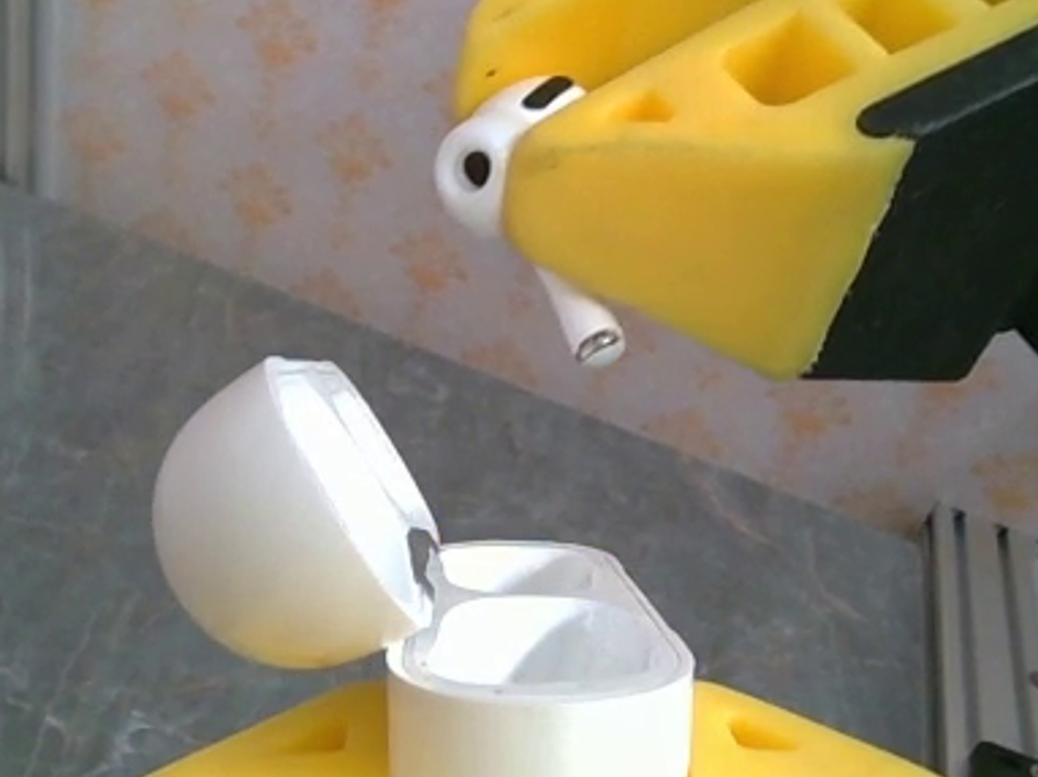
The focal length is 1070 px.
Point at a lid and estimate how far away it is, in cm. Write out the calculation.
Pixel: (297, 536)
Endpoints: (221, 391), (355, 659)
Apparent span = √((355 - 221)² + (659 - 391)²) = 300 px
True span ≈ 1.9 cm
Distance from the camera = focal length × true span / apparent span = 1070 × 1.9 / 300 = 6.8 cm
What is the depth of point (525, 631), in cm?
8.0
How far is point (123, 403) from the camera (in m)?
0.603
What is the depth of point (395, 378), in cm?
68.7
